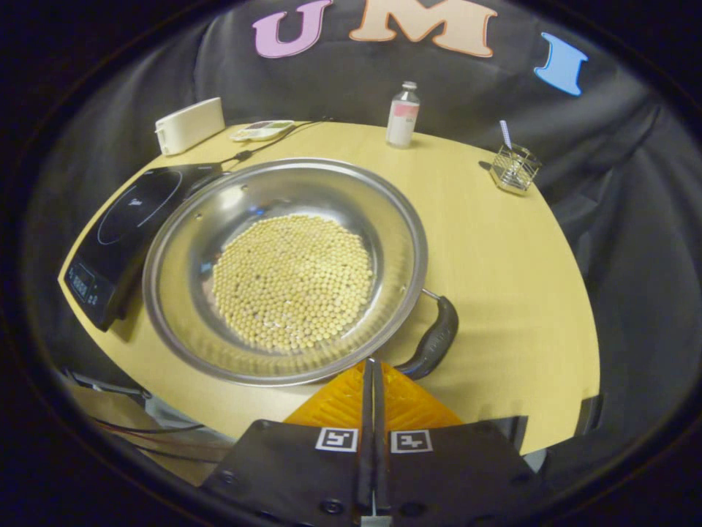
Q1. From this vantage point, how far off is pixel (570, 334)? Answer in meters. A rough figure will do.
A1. 0.20 meters

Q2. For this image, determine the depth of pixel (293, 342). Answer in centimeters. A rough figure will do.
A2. 20 centimeters

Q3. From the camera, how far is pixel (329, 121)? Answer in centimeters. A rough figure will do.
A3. 62 centimeters

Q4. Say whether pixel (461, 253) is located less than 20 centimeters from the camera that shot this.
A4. no

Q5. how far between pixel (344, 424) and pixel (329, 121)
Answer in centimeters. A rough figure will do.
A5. 80 centimeters

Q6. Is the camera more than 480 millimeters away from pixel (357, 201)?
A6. no

